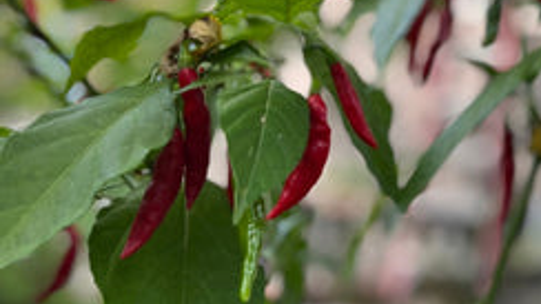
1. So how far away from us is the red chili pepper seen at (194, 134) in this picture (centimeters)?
55 cm
